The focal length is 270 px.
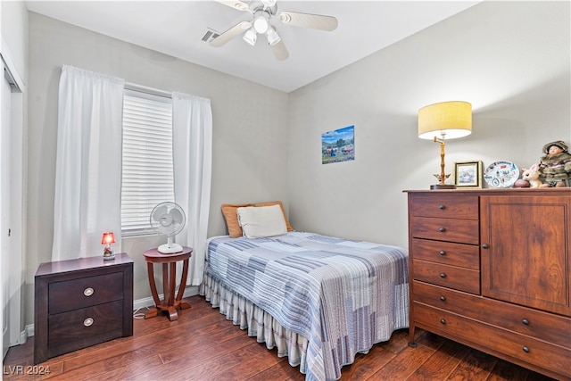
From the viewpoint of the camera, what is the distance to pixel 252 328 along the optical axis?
2.21 meters

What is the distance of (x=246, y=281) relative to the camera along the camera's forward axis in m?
2.28

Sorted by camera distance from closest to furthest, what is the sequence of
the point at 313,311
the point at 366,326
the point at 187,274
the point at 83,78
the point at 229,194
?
the point at 313,311, the point at 366,326, the point at 83,78, the point at 187,274, the point at 229,194

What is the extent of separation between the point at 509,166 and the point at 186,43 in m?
2.96

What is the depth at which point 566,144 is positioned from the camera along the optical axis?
5.76 feet

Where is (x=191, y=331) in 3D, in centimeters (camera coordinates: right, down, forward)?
(-78, 117, 228)

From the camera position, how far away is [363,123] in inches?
118

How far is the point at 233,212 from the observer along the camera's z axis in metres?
3.26

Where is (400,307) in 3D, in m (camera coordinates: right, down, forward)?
(0.93, 0.94, 2.22)

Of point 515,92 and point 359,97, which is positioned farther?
point 359,97

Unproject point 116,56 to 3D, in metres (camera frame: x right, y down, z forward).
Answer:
(-1.61, -1.27, 2.61)

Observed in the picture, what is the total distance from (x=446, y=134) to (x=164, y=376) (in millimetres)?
2576

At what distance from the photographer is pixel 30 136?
2223 millimetres

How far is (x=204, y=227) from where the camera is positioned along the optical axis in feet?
9.84

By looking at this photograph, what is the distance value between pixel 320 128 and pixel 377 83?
2.86ft

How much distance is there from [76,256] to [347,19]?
3.06 metres

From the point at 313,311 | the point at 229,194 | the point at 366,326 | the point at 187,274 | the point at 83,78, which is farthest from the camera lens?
the point at 229,194

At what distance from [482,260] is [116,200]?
2.92 meters

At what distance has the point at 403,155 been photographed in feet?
8.63

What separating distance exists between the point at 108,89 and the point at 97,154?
609 millimetres

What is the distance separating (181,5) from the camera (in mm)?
2164

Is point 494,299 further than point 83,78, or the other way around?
point 83,78

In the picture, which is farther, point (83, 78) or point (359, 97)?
point (359, 97)
